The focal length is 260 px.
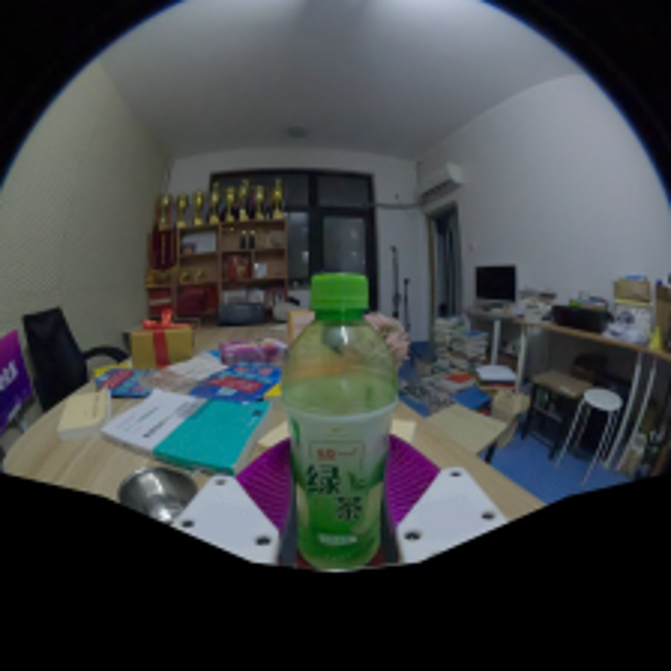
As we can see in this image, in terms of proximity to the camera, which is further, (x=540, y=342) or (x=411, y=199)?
(x=411, y=199)

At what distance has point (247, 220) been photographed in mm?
2650

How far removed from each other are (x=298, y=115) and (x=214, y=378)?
9.957 feet

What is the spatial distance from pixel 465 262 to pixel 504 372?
160.4 centimetres

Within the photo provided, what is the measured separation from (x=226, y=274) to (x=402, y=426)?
285.4 cm

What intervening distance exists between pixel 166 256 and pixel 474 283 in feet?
11.76

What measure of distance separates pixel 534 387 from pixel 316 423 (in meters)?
1.82

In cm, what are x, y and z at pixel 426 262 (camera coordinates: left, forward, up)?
(-135.8, 370.6, 109.0)

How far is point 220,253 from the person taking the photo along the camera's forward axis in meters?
2.62

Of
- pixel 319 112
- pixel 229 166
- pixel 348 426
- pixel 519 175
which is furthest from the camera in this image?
pixel 229 166

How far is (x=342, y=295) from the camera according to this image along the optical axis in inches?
4.16

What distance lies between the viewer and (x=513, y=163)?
1.60 metres

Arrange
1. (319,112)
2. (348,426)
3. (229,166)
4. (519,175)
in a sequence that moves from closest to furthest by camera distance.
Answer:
1. (348,426)
2. (519,175)
3. (319,112)
4. (229,166)

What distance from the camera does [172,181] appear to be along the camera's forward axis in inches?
99.92

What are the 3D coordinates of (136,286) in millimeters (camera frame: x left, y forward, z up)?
(2233, 2224, 533)

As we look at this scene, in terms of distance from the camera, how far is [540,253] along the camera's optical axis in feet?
5.31

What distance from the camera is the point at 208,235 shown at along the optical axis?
2.72 m

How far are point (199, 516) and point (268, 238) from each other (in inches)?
126.14

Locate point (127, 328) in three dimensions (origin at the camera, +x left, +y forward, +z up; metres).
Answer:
(2.178, 2.051, 0.062)

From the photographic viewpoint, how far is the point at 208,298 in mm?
2795

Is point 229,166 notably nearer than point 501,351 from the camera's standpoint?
No

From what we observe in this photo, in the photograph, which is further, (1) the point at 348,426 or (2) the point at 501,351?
(2) the point at 501,351

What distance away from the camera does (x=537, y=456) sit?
1193 millimetres
